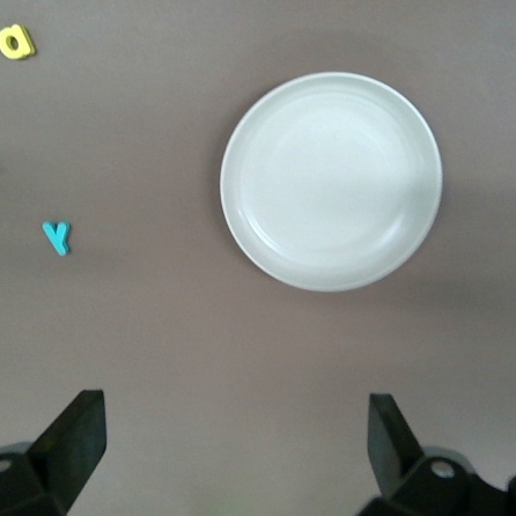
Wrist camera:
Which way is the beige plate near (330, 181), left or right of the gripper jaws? right
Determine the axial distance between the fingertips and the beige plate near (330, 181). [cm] 26.6
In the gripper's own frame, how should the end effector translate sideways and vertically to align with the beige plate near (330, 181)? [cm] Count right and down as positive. 6.9, -8.5
